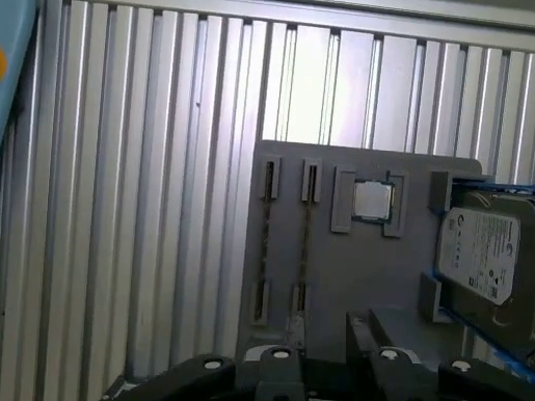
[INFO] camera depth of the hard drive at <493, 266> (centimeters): 27.4
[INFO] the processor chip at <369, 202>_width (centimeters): 3.1
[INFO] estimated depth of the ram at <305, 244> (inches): 14.3
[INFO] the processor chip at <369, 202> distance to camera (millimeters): 359
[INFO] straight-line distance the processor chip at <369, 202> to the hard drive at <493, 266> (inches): 4.6
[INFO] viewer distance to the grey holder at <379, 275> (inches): 14.6
